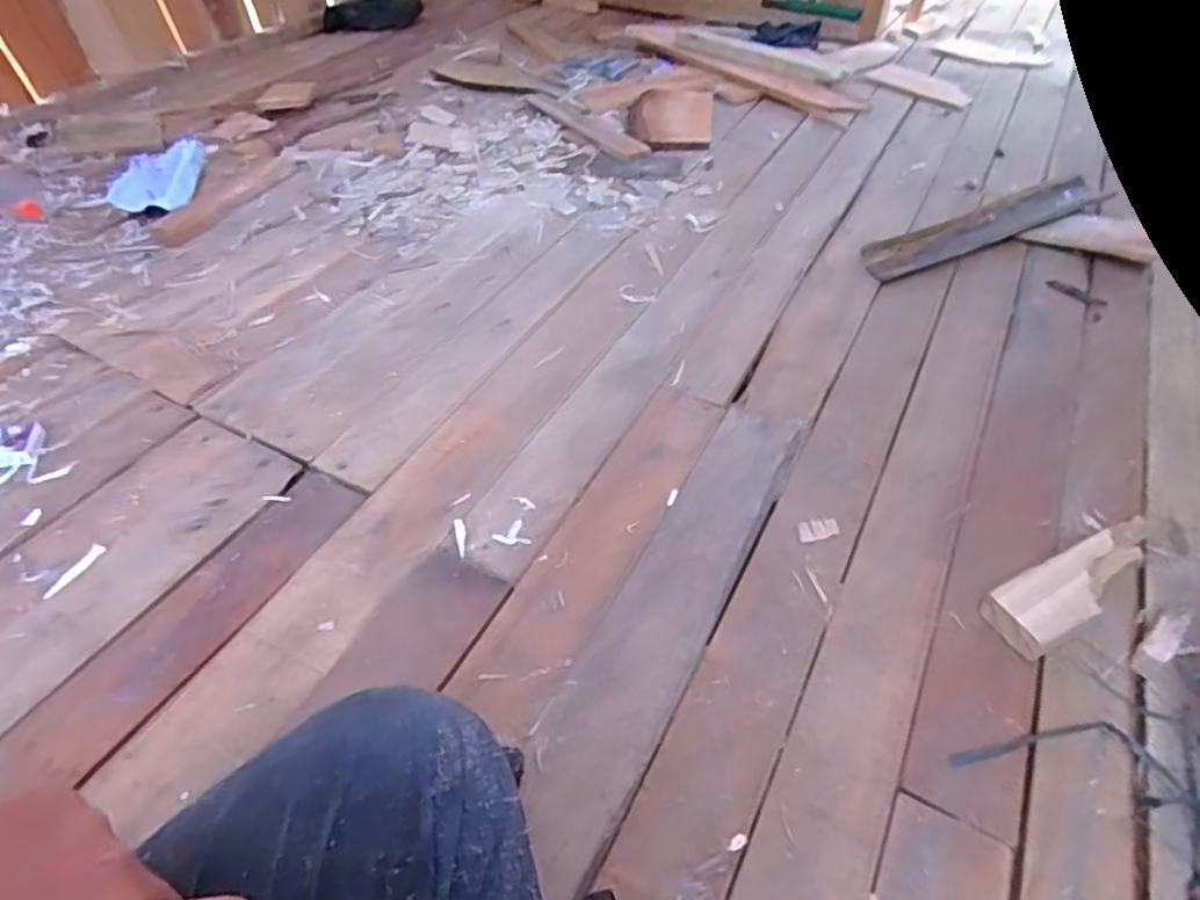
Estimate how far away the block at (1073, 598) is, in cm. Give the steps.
Edges: (984, 620), (1145, 523)
True span ~ 17.7 cm
Span in pixels = sqrt((1145 - 984)**2 + (620 - 523)**2) = 188 px
Focal length ~ 700 px
Distance from the camera = focal length * true span / span in pixels = 700 * 17.7 / 188 = 65.9 cm
